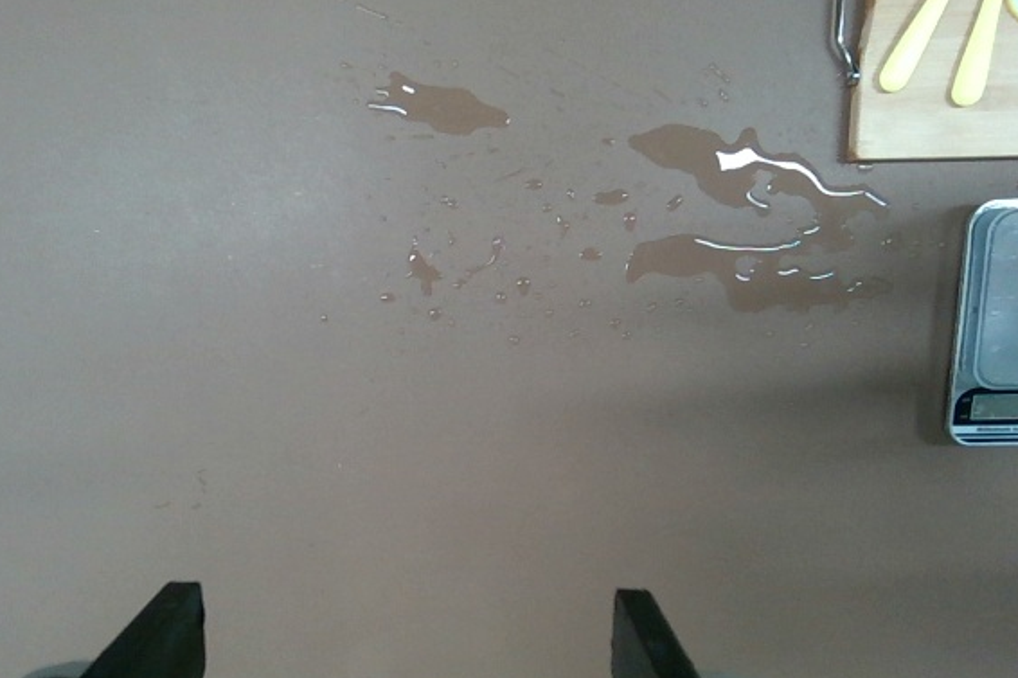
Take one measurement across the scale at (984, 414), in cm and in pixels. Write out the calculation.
True span ≈ 19.9 cm
Edges: (985, 205), (985, 445)
Span in pixels = 445 − 205 = 240 px
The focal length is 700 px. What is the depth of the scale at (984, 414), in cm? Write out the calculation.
Distance = focal length × true span ÷ span in pixels = 700 × 19.9 ÷ 240 = 58.0 cm
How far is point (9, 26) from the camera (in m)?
0.566
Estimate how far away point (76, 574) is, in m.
0.655
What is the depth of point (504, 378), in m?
0.610
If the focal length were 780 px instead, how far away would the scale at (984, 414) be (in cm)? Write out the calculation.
Distance = focal length × true span ÷ span in pixels = 780 × 19.9 ÷ 240 = 64.7 cm
